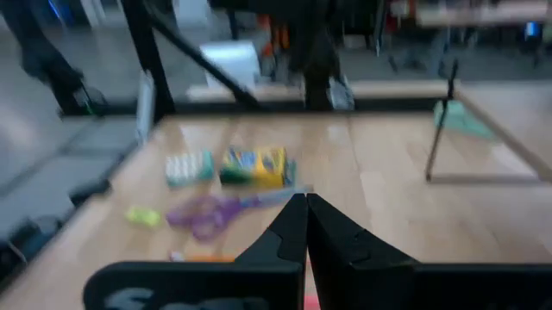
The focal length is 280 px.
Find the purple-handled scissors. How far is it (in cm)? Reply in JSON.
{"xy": [205, 214], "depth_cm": 38.5}
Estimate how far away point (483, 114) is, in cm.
28.5
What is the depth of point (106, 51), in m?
3.60
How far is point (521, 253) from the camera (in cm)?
30.8
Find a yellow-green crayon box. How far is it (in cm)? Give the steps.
Location: (257, 167)
Edges: (222, 167), (293, 167)
Size in the image = 293 - 222 = 71 px
Actual size ≈ 11.8 cm
Depth = focal length * actual size / size in the image = 280 * 11.8 / 71 = 46.5 cm
